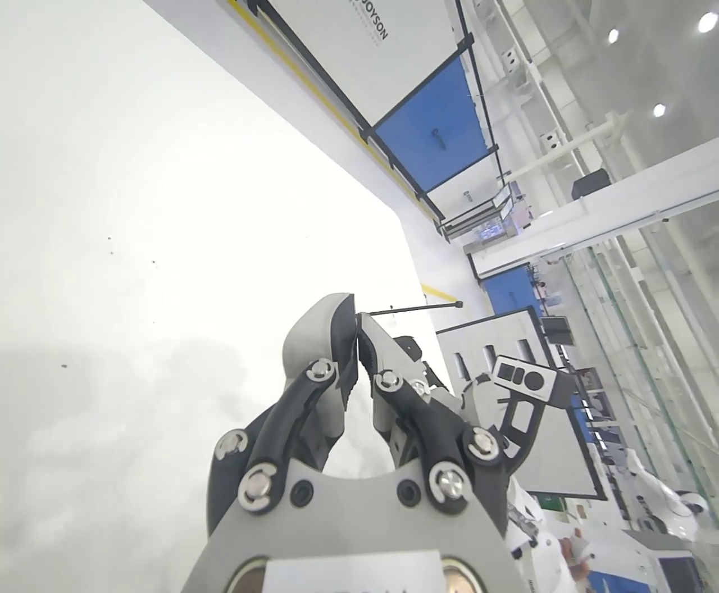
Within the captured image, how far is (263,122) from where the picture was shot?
381 mm

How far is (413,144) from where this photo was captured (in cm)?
249.0

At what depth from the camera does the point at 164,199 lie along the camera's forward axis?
0.230m

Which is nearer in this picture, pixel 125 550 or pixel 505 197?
pixel 125 550

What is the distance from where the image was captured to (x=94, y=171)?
190mm

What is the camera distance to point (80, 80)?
0.638 feet

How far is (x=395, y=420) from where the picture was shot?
8.6 centimetres

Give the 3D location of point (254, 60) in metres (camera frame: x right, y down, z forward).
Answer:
(-0.548, -1.432, 1.438)

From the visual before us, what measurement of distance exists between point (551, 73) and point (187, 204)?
5280 millimetres

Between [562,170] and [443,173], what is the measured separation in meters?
1.885

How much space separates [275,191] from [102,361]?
282mm

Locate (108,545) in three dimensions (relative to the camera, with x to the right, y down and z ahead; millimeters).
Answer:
(-141, 136, 137)

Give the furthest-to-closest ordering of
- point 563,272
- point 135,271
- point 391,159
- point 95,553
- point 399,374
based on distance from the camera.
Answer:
point 563,272
point 391,159
point 135,271
point 95,553
point 399,374

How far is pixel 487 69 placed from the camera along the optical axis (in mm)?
3366

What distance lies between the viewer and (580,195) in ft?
9.672

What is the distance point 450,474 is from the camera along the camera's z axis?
5.9cm

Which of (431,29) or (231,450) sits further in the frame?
(431,29)

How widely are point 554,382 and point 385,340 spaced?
0.714ft

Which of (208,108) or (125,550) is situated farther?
(208,108)

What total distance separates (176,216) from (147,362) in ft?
0.437

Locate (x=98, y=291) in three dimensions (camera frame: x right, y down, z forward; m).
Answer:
(-0.173, -0.013, 0.173)

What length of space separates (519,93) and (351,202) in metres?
4.484

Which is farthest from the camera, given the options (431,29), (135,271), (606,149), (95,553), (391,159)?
(606,149)
